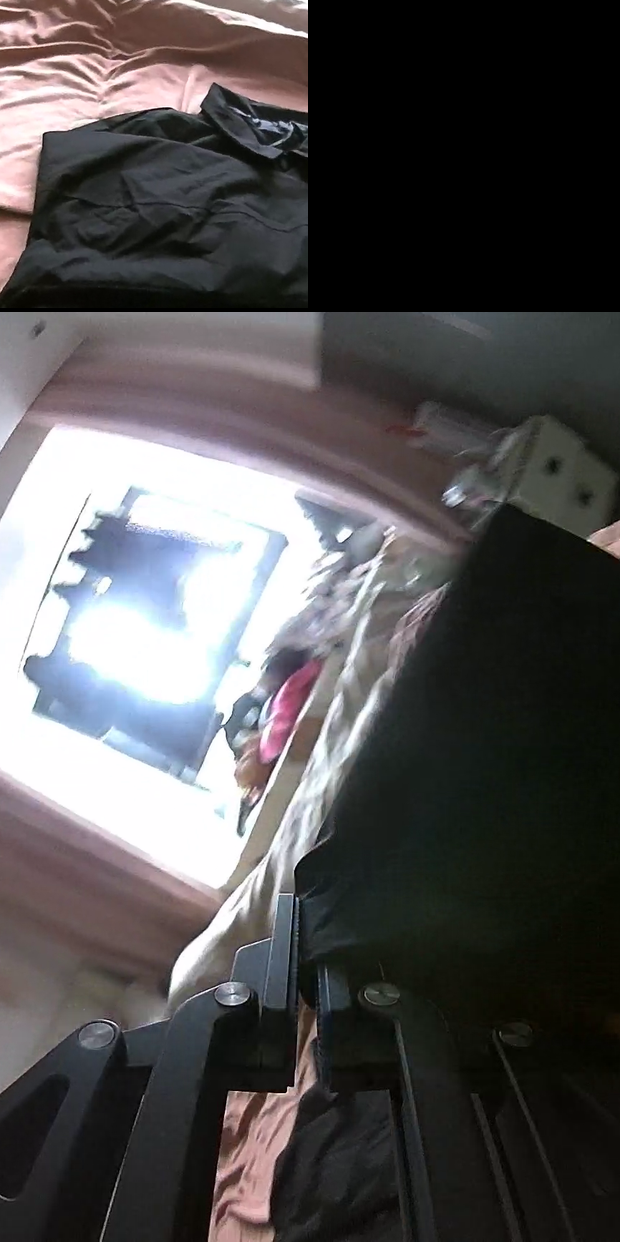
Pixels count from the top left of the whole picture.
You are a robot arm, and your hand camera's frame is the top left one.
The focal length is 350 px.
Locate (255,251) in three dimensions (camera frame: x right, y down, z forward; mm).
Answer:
(78, 74, 252)

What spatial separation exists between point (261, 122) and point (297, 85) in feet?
0.634

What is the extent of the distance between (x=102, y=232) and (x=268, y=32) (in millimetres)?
480

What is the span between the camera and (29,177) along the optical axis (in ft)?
1.076

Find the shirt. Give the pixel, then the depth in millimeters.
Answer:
(220, 217), 278 millimeters

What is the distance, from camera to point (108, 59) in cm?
54.4

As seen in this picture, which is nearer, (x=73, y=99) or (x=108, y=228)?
(x=108, y=228)

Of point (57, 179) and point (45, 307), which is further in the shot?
point (57, 179)

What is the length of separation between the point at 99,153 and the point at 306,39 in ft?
1.539

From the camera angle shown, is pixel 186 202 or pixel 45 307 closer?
pixel 45 307

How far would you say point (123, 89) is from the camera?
47.7cm

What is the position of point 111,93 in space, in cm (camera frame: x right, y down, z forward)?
(-5.9, -8.4, 46.9)

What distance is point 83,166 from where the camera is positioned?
0.989 ft

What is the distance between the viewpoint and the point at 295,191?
33.6 centimetres

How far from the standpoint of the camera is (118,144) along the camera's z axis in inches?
12.97

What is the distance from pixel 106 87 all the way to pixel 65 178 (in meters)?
0.219

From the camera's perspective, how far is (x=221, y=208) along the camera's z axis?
28.7cm

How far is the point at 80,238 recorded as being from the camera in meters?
0.260
